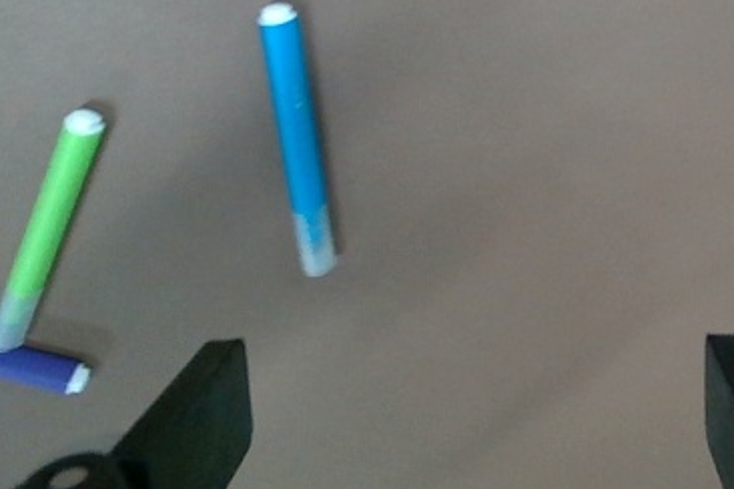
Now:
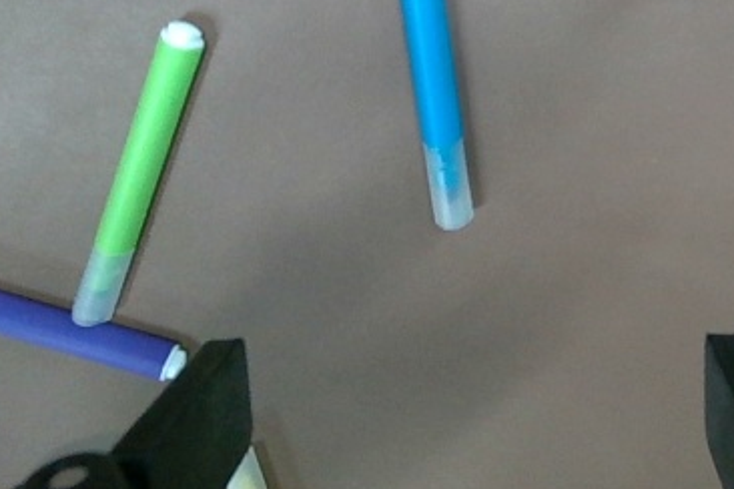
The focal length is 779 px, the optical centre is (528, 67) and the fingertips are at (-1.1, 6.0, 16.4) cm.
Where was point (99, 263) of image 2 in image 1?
[11, 302]
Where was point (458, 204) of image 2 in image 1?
[322, 256]
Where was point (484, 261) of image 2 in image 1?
[344, 299]
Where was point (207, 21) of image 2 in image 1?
[106, 107]
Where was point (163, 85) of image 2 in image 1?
[68, 162]
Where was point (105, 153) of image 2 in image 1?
[15, 212]
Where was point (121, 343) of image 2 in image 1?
[31, 364]
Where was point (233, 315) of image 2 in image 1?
[130, 339]
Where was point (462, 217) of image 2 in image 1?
[324, 267]
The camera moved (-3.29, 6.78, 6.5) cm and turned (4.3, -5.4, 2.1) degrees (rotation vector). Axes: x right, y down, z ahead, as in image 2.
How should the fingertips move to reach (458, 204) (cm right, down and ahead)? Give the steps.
In image 1: (322, 256)
Lens distortion: small
Corrected for the turn = (322, 256) rotated by (-4.3, 5.4, -2.1) degrees = (403, 321)
Parallax in y = 321 − 204 = 117 px
Pixels from centre = 321 − 67 = 254 px
Depth = (focal length × move down − pixels from centre × move ahead) ÷ parallax = (779 × 6.78 − 254 × 6.5) ÷ 117 = (5281.62 − 1651) ÷ 117 = 3630.62 ÷ 117 = 31.0 cm
Right of the camera = (x − centre x) × depth ÷ focal length = (458 − 528) × 31.0 ÷ 779 = -2.8 cm
Down from the camera = (y − centre y) × depth ÷ focal length = (204 − 67) × 31.0 ÷ 779 = 5.5 cm
Offset = (right, down, depth) − fingertips = (-2.8, 5.5, 31.0) − (-1.1, 6.0, 16.4) = (-1.7, -0.5, 14.6) cm
Between the fingers? no
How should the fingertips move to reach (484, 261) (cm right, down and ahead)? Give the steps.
In image 1: (344, 299)
Lens distortion: small
Corrected for the turn = (344, 299) rotated by (-4.3, 5.4, -2.1) degrees = (426, 365)
Parallax in y = 365 − 261 = 104 px
Pixels from centre = 365 − 67 = 298 px
Depth = (focal length × move down − pixels from centre × move ahead) ÷ parallax = (779 × 6.78 − 298 × 6.5) ÷ 104 = (5281.62 − 1937) ÷ 104 = 3344.62 ÷ 104 = 32.2 cm
Right of the camera = (x − centre x) × depth ÷ focal length = (484 − 528) × 32.2 ÷ 779 = -1.8 cm
Down from the camera = (y − centre y) × depth ÷ focal length = (261 − 67) × 32.2 ÷ 779 = 8.0 cm
Offset = (right, down, depth) − fingertips = (-1.8, 8.0, 32.2) − (-1.1, 6.0, 16.4) = (-0.7, 2.0, 15.8) cm
Between the fingers? no
